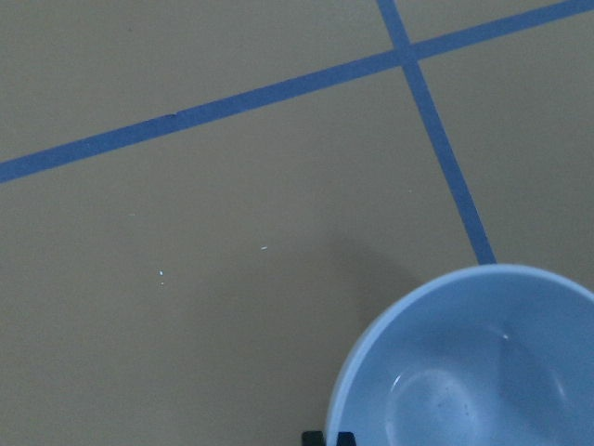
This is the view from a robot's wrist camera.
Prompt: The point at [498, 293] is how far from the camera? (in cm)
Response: 18.2 cm

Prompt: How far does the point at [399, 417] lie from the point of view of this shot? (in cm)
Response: 19.7 cm

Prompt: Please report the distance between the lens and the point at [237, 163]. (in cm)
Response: 22.9 cm

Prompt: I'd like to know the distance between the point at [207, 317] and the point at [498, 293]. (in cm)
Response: 13.7 cm

